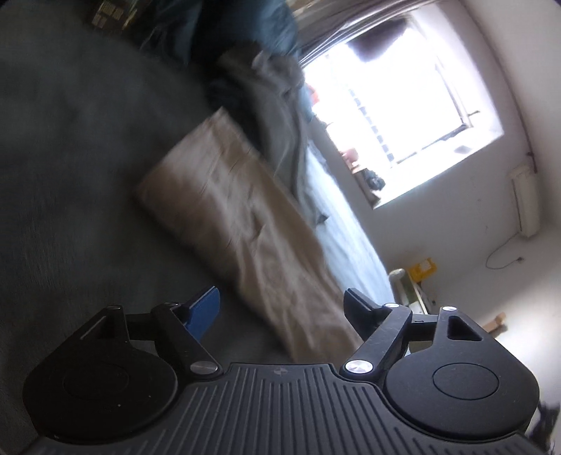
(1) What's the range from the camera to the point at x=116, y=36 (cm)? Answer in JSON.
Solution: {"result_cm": 20.4}
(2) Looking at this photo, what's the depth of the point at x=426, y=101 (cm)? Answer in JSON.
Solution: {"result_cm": 203.2}
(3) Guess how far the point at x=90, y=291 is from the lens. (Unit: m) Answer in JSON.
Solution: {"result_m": 0.106}
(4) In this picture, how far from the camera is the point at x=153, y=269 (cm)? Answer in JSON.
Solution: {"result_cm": 15.7}
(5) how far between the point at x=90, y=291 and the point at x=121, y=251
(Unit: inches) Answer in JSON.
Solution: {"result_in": 1.5}
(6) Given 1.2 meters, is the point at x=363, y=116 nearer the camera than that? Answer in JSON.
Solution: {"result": false}
